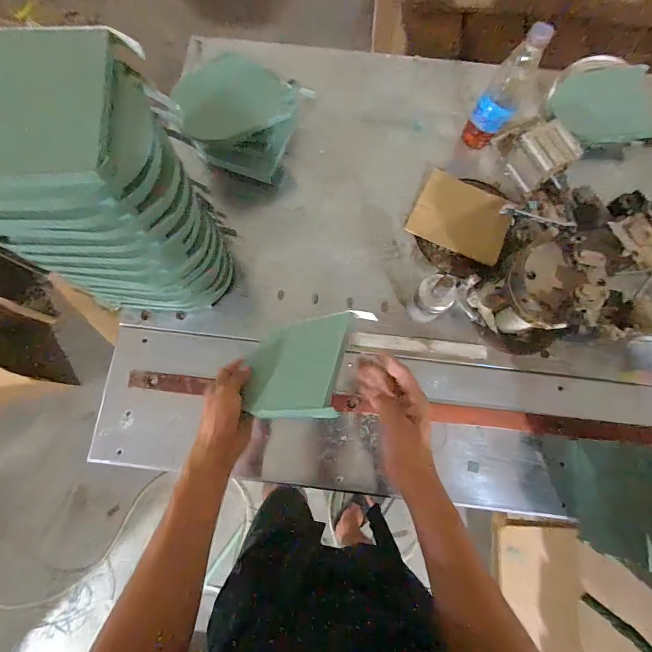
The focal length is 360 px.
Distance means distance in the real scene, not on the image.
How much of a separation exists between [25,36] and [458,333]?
63.4cm

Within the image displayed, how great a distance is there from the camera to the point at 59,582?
1282 mm

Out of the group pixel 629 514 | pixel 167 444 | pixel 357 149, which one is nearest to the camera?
pixel 629 514

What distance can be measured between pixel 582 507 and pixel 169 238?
67.7 cm

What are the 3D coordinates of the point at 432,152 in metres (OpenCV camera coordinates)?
(0.199, -0.324, 0.671)

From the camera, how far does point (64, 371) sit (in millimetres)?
1464

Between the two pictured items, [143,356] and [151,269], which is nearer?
[151,269]

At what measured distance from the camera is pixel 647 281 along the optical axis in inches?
24.40

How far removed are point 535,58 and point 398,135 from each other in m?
0.23

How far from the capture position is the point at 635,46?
0.88 meters

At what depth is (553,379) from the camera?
59.9cm

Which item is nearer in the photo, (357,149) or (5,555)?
(357,149)

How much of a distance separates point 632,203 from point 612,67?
303 mm

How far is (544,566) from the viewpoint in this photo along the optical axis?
3.681 ft

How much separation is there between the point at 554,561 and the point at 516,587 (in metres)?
0.14

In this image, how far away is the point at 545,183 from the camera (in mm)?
639

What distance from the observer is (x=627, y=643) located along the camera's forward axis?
94.0 cm

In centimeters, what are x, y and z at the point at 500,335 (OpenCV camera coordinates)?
(29.3, 1.6, 60.1)

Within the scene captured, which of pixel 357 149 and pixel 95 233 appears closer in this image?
pixel 95 233

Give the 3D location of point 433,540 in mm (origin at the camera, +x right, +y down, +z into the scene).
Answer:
(113, 223, 374)

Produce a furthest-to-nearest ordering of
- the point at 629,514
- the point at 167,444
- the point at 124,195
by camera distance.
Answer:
the point at 167,444, the point at 629,514, the point at 124,195

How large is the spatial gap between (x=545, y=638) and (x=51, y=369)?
1.95 metres

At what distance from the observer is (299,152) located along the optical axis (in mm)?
666
